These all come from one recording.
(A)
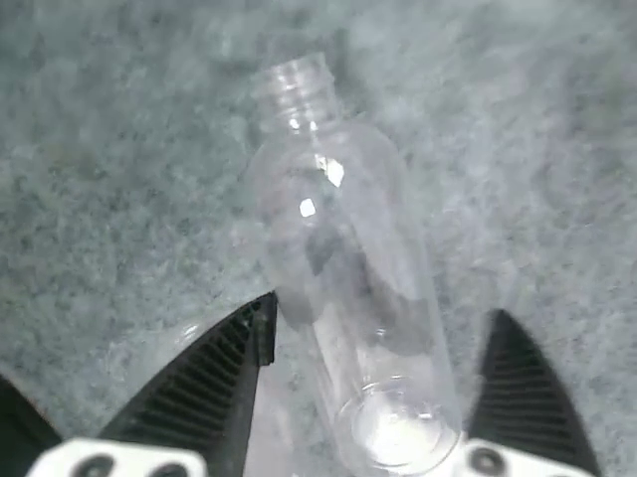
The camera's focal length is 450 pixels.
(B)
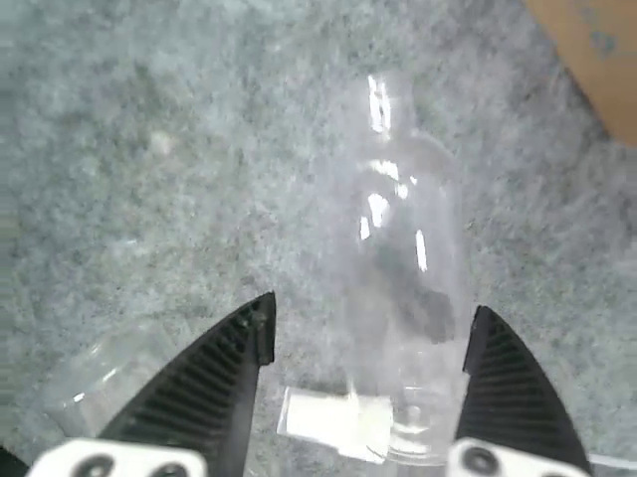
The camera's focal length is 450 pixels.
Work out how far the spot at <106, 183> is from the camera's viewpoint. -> Approximately 0.152m.
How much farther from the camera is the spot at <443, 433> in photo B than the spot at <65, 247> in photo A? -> 0.039m.
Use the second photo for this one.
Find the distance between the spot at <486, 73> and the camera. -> Approximately 0.145m.
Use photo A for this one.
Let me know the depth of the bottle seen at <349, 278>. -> Approximately 0.137m.
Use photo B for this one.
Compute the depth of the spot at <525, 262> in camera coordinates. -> Approximately 0.165m.
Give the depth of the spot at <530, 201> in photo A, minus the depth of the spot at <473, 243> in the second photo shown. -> -0.026m.
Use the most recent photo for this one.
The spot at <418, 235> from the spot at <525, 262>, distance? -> Approximately 0.042m.
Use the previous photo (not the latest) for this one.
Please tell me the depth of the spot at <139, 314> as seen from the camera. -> Approximately 0.149m.
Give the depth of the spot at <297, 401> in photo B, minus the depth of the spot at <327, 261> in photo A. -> 0.028m.
